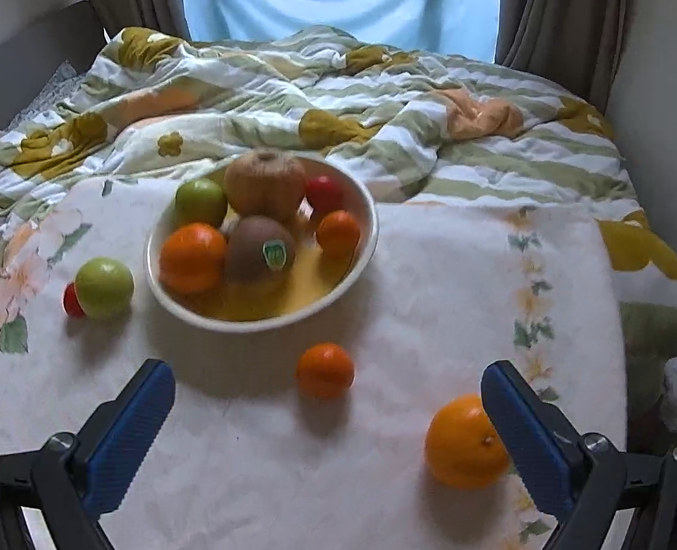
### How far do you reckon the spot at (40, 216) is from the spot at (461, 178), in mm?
969 millimeters.

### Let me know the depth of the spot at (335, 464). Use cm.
21.3 centimeters.

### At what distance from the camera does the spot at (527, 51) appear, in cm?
98.5 centimeters.

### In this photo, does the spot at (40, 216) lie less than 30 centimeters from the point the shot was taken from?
Nope.

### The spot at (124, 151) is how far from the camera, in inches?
28.3 inches.

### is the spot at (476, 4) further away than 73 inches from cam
Nope.

